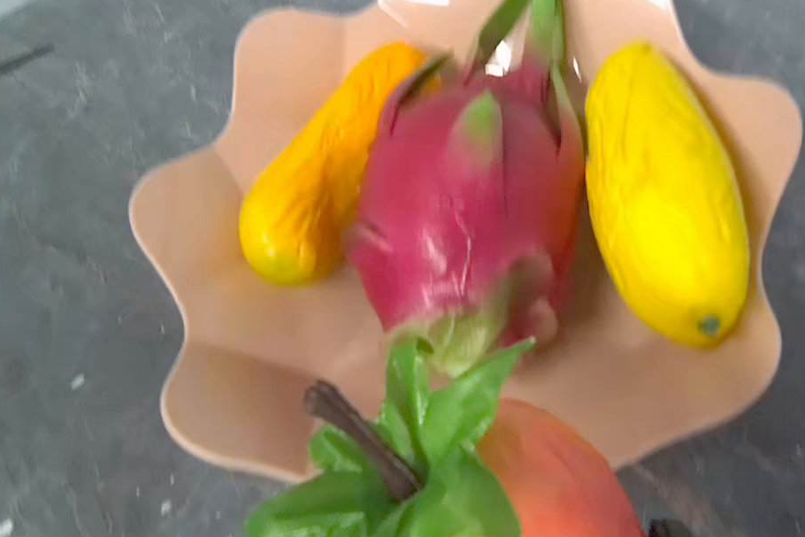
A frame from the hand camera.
A hand reaching in from which edge of the photo is less likely to knock the glossy peach-pink scalloped bowl at (640, 391), left or right? Answer: left
If the yellow oblong plastic fruit at (663, 192) started tipping sideways toward the magenta dragon fruit at (463, 229), which side of the yellow oblong plastic fruit at (663, 192), right or left as the camera sees it, would need a brace? Answer: left
Tallying items from right to left across the image, does the yellow oblong plastic fruit at (663, 192) get tallied before the magenta dragon fruit at (463, 229)? Answer: yes
